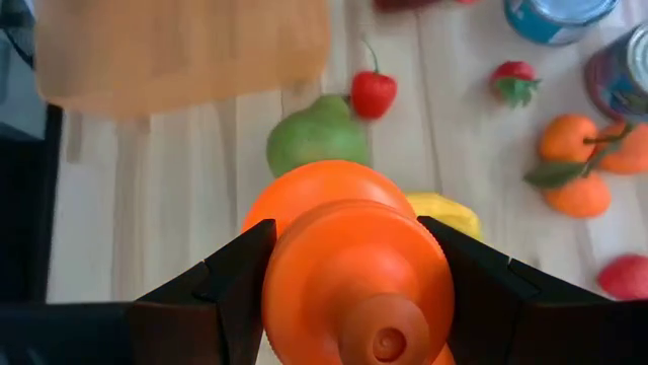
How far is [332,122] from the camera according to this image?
0.25 metres

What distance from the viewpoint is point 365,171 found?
0.409 ft

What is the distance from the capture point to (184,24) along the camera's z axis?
0.35m

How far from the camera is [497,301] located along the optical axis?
6.5 centimetres

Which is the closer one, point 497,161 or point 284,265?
point 284,265

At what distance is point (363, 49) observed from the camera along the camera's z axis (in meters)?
0.33

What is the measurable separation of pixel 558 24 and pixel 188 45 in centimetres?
35.1

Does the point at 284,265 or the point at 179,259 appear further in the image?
the point at 179,259

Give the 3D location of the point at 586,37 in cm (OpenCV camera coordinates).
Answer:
(24.7, -13.5, 30.6)

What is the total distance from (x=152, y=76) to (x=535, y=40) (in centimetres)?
38.0

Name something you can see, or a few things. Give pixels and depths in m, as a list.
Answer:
- green pear (316, 137): 0.243 m
- small red fruit (374, 93): 0.290 m

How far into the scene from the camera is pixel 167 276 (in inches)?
12.01

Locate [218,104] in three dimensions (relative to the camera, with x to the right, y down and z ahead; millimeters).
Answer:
(-105, -76, 332)

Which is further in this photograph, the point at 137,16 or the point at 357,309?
the point at 137,16

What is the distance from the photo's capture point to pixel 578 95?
0.30m

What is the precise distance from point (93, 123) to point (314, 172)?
33.0 centimetres

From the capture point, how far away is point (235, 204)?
12.27 inches

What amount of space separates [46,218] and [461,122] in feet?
1.36
